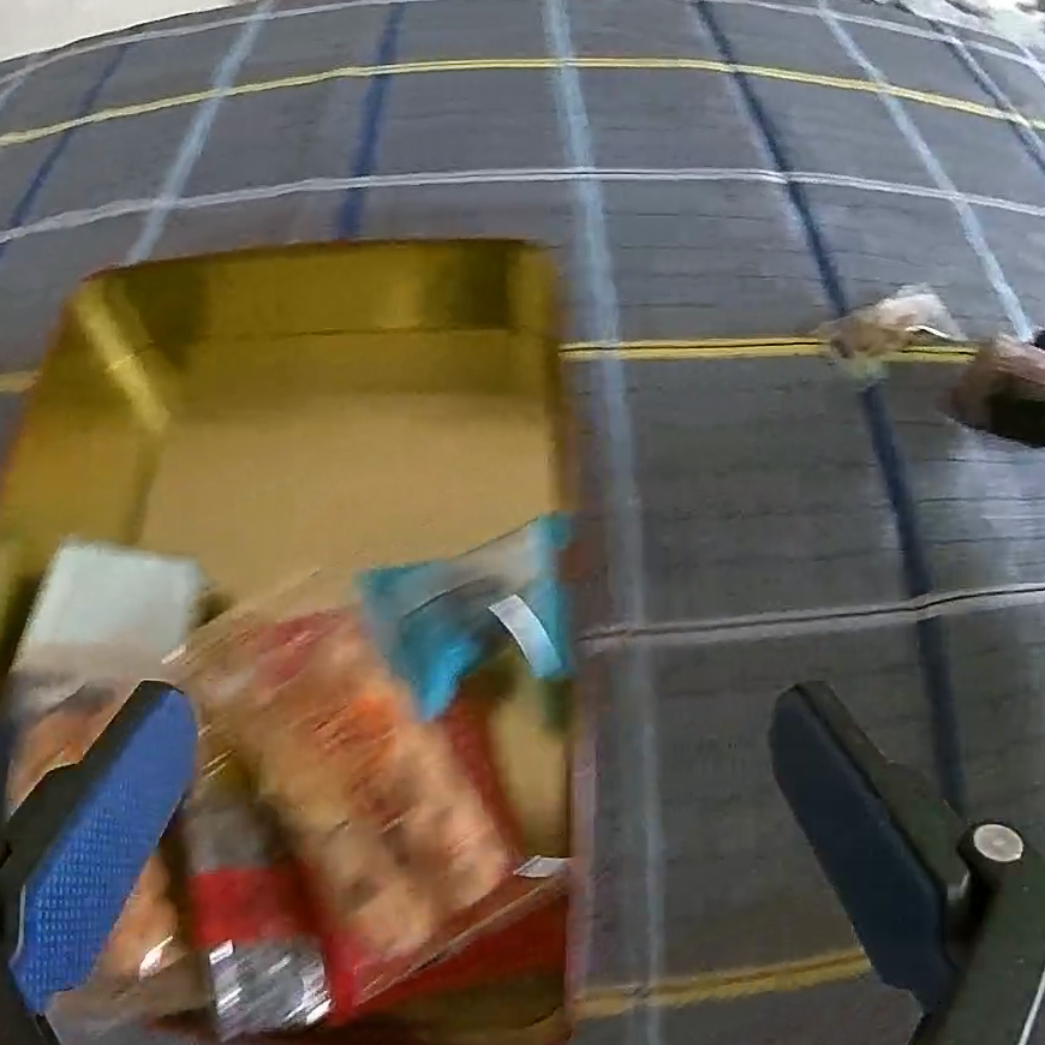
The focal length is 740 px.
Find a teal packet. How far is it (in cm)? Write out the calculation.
Pixel: (442, 616)
Endpoints: (381, 650), (564, 594)
Apparent size = √((564 − 381)² + (650 − 594)²) = 191 px
Real size ≈ 4.5 cm
Depth = focal length × real size / apparent size = 740 × 4.5 / 191 = 17.4 cm
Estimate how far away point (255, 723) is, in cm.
15.4
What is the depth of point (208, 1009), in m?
0.129
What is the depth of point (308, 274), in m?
0.249
